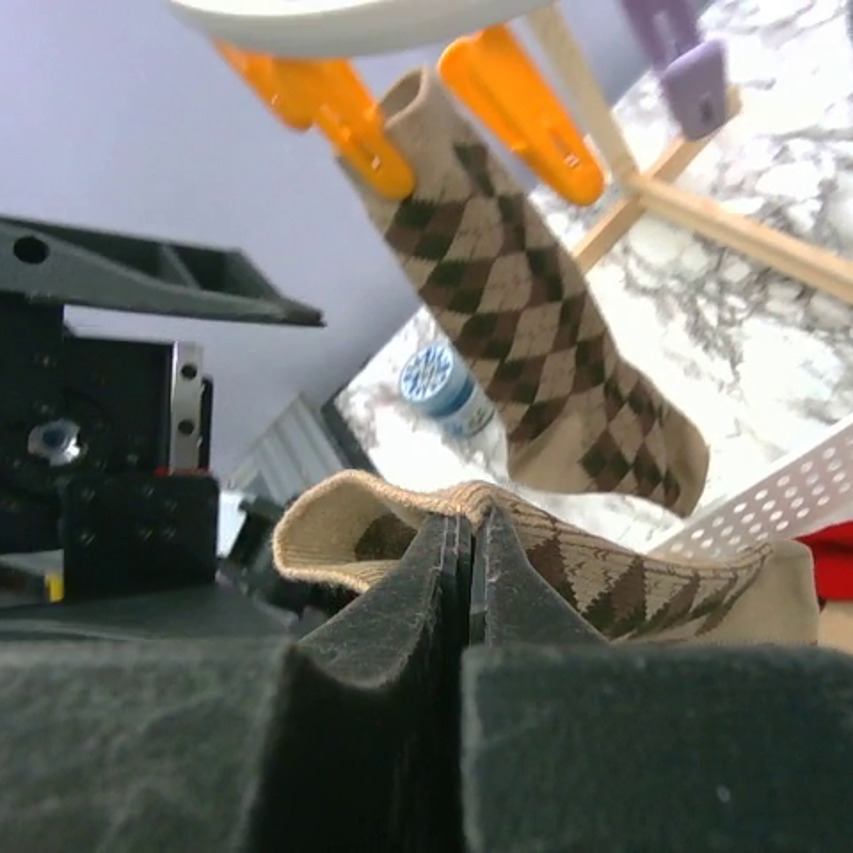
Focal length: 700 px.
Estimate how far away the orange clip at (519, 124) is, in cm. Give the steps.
True span ≈ 1.9 cm
Endpoints: (500, 140), (555, 98)
Span in pixels = √((555 - 500)² + (140 - 98)²) = 69 px
Distance from the camera = focal length · true span / span in pixels = 700 · 1.9 / 69 = 19.3 cm
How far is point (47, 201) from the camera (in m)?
0.607
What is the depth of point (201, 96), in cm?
62.3
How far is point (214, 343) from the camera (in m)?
0.758
